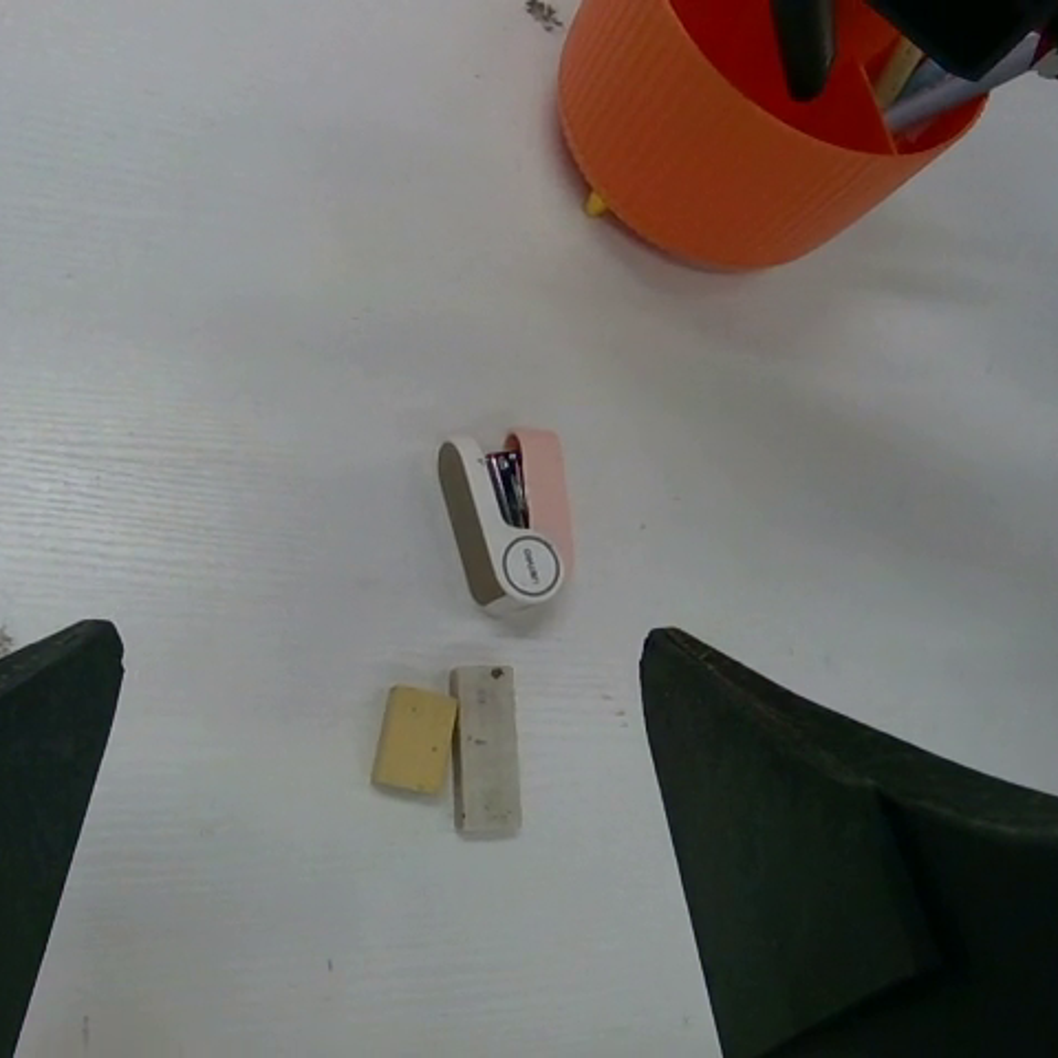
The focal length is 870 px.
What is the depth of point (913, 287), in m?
0.406
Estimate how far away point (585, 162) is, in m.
0.342
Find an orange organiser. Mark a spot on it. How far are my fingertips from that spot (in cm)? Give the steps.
Where the fingertips would meet: at (376, 640), depth ~ 14.9 cm
Orange organiser: at (693, 144), depth ~ 30.1 cm
Forward = object depth - fingertip depth = 30.1 - 14.9 = 15.2 cm
Right of the fingertips ~ 10.6 cm
Down from the fingertips ~ -15.7 cm
Total distance = sqrt(forward**2 + right**2 + down**2) = sqrt(15.2**2 + 10.6**2 + (-15.7)**2) = 24.3 cm
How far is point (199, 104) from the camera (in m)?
0.330
